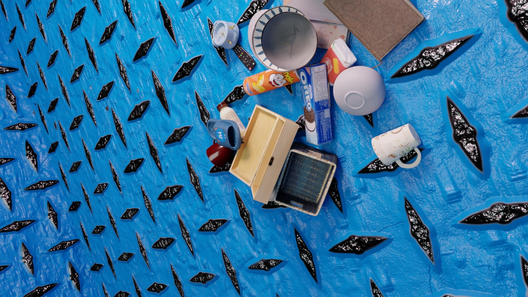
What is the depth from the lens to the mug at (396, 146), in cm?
96.5
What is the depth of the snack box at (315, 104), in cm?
107.3
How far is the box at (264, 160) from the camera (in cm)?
117.9
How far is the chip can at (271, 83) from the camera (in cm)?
117.1
